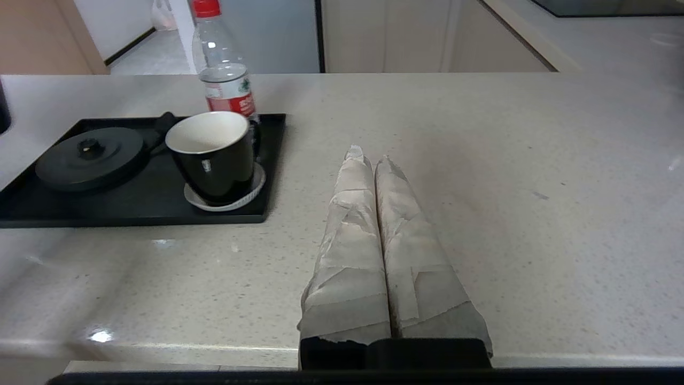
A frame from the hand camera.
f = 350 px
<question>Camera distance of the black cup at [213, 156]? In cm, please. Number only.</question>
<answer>37.3</answer>
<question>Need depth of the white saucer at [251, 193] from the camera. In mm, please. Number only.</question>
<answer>432</answer>
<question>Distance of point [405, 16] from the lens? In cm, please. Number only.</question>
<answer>176.5</answer>
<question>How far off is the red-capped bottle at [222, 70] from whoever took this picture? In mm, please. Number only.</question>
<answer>454</answer>
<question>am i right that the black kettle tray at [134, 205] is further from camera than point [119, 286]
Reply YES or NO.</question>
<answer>YES</answer>
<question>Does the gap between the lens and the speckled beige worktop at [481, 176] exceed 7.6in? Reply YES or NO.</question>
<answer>YES</answer>
